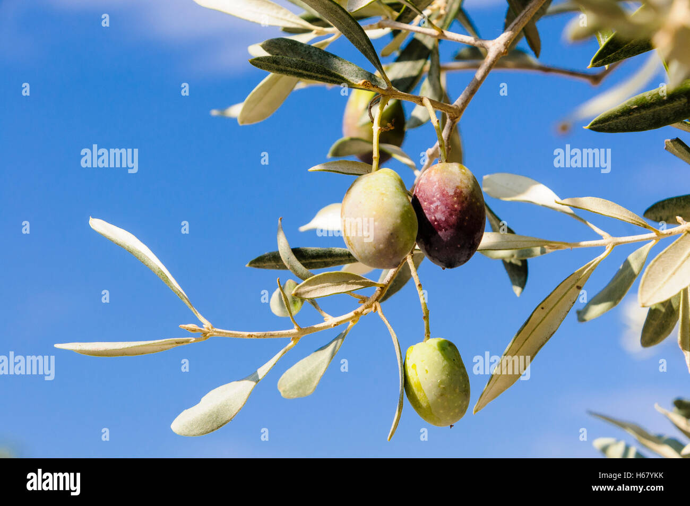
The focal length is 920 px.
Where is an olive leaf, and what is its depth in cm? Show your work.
Position in the image: (537, 332)
Edge pixels: (475, 412), (607, 249)
Size in pixels = sqrt((607 - 475)^2 + (412 - 249)^2) = 210 px
Physical size ≈ 5.0 cm
Depth = focal length * physical size / size in pixels = 920 * 5.0 / 210 = 21.9 cm
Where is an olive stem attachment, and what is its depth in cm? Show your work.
Position in the image: (421, 296)
Edge pixels: (410, 252), (428, 340)
Size in pixels = sqrt((428 - 410)^2 + (340 - 252)^2) = 90 px
Physical size ≈ 2.1 cm
Depth = focal length * physical size / size in pixels = 920 * 2.1 / 90 = 21.5 cm
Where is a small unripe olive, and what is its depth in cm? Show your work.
Position in the image: (449, 214)
Edge pixels: (446, 163), (452, 266)
Size in pixels = sqrt((452 - 446)^2 + (266 - 163)^2) = 103 px
Physical size ≈ 2.1 cm
Depth = focal length * physical size / size in pixels = 920 * 2.1 / 103 = 18.8 cm
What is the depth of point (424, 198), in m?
0.19
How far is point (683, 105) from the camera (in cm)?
19.4
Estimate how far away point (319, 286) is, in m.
0.20
